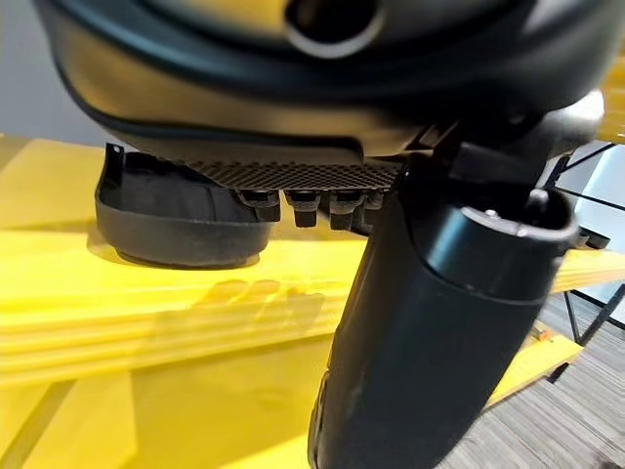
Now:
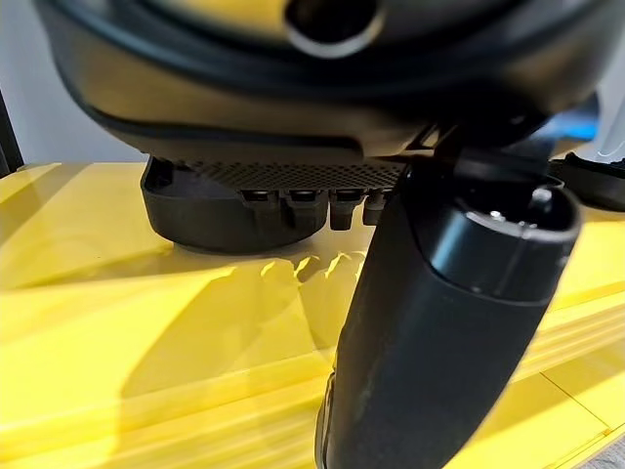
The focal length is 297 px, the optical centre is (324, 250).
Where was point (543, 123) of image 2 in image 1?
on the gripper
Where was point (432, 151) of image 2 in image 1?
on the gripper
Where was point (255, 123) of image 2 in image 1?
on the gripper
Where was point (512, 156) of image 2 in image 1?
on the gripper
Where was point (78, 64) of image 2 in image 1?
on the gripper
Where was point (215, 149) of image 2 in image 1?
on the gripper
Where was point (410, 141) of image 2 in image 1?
on the gripper
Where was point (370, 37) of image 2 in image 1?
on the gripper
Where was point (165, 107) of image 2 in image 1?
on the gripper
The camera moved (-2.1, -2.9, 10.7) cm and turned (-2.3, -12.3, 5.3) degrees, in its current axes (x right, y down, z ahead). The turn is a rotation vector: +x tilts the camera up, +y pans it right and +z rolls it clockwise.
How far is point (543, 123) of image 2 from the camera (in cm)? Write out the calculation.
Match in image 1: it moves with the camera, so can't triangulate
Estimated depth ~ 5.3 cm
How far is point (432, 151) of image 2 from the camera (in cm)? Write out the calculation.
Match in image 1: it moves with the camera, so can't triangulate
Estimated depth ~ 6.3 cm
